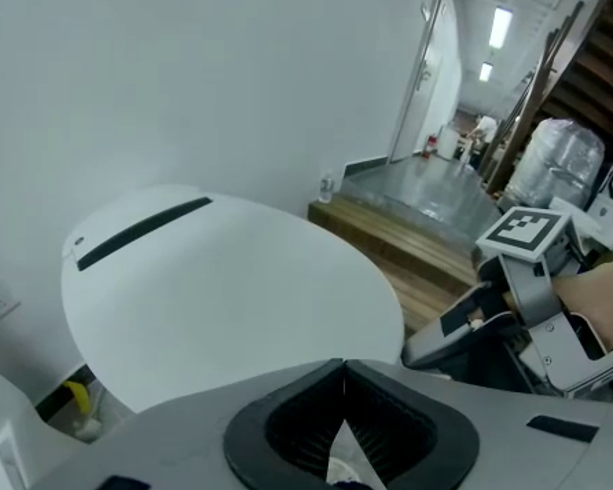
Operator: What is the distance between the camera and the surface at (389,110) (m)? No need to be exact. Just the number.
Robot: 1.5
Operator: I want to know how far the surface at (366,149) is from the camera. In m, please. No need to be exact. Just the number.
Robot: 1.5
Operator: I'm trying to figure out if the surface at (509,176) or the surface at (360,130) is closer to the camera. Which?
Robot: surface at (360,130)
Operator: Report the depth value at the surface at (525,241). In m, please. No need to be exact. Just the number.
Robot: 0.1
